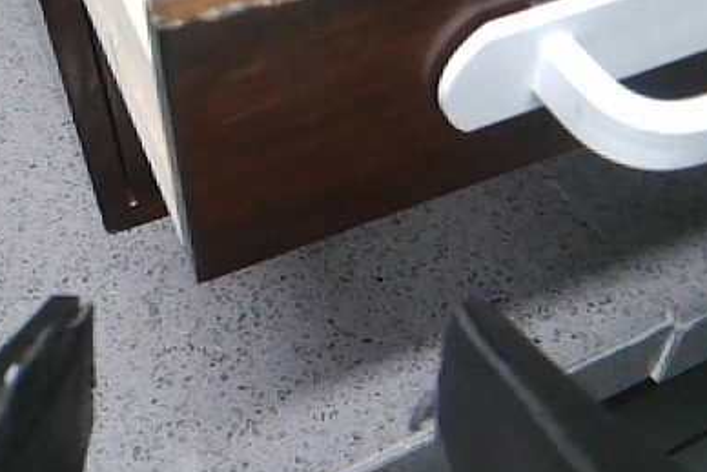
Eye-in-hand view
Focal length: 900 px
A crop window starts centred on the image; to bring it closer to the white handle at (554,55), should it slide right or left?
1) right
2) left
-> 1) right
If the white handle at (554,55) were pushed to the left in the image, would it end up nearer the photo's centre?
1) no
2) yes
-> 2) yes
